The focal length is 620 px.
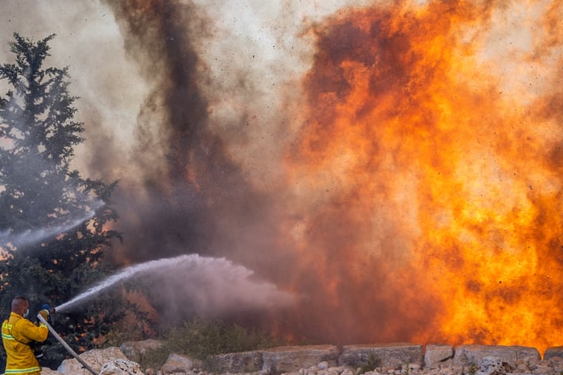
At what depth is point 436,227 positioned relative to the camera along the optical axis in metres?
17.7

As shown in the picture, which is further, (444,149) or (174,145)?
(174,145)

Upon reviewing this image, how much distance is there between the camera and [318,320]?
1826 centimetres

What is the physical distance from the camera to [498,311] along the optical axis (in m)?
16.4

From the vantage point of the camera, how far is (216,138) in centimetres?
2076

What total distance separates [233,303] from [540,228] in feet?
28.1

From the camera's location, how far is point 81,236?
15.9 meters

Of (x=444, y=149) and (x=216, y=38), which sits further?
(x=216, y=38)

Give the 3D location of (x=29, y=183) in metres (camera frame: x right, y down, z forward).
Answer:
(-6.38, -0.11, 15.14)

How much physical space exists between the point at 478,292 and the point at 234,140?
885 cm

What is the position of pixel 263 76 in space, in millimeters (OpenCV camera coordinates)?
(-618, -3689, 20647)

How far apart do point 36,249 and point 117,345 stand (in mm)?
3364

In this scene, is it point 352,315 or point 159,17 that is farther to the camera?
point 159,17

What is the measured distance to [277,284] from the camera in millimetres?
19016

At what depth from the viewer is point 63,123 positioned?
53.2 ft

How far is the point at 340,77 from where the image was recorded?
19459 mm

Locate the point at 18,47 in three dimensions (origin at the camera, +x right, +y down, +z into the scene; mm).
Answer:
(-7099, -3771, 16074)

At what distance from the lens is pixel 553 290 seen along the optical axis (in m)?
16.3

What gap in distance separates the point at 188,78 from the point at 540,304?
1278 cm

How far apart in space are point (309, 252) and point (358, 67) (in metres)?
5.87

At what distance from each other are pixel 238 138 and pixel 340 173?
3.73 metres
